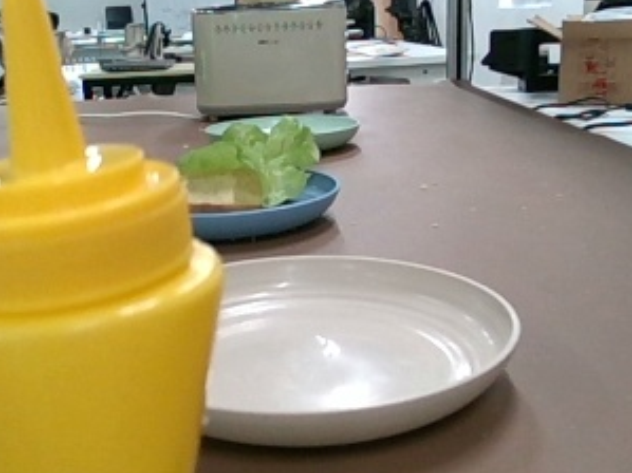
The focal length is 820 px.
The range from the camera to pixel [394, 345] is forty-one centimetres.
The range from the camera to pixel [548, 203] is seventy-two centimetres.
The range from the camera to the yellow squeeze bottle @ [83, 417] is ten centimetres.
The range from the camera to pixel [252, 9] is one hundred twenty-seven centimetres.
The range from the camera to pixel [463, 324] is forty-two centimetres.
The range from the camera to pixel [563, 41] is one hundred forty-one centimetres.
